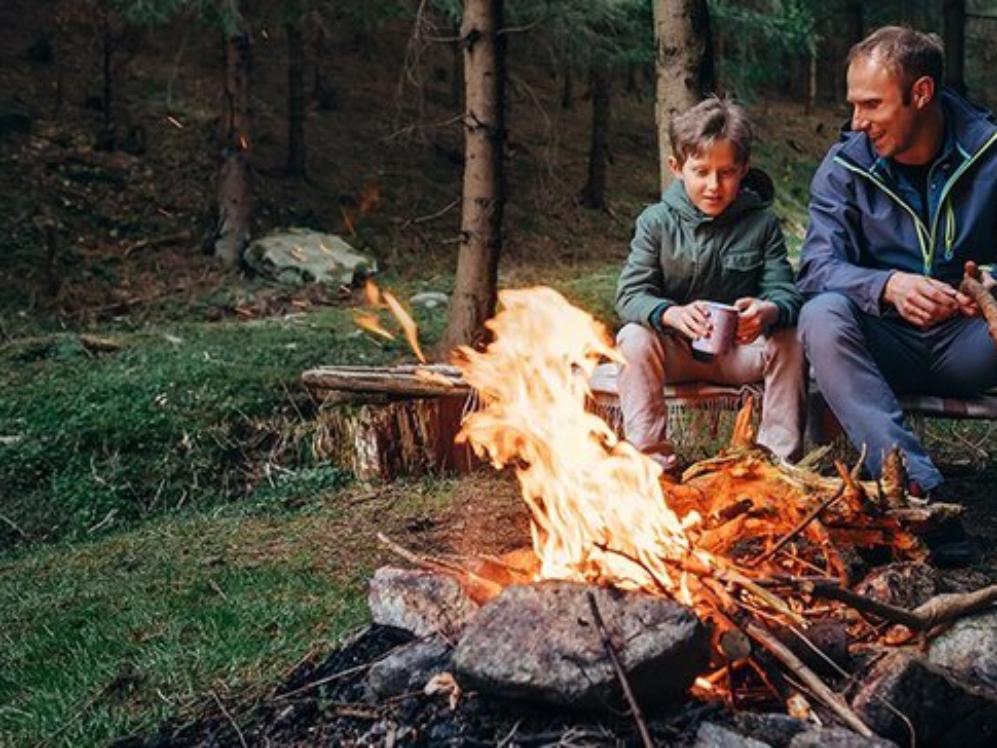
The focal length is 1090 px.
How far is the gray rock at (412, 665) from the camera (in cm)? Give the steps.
Edges: (363, 685), (451, 652)
Physical size ≈ 25.9 cm
Apparent size = √((451 - 363)² + (685 - 652)²) = 94 px
Depth = focal length · physical size / apparent size = 1090 · 25.9 / 94 = 300.3 cm
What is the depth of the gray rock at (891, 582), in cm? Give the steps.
Edges: (853, 588), (939, 588)
Physical size ≈ 26.4 cm
Apparent size = 939 - 853 = 86 px
Depth = focal length · physical size / apparent size = 1090 · 26.4 / 86 = 334.6 cm
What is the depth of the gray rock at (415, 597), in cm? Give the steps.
Edges: (367, 590), (476, 611)
Physical size ≈ 33.8 cm
Apparent size = √((476 - 367)² + (611 - 590)²) = 111 px
Depth = focal length · physical size / apparent size = 1090 · 33.8 / 111 = 331.9 cm
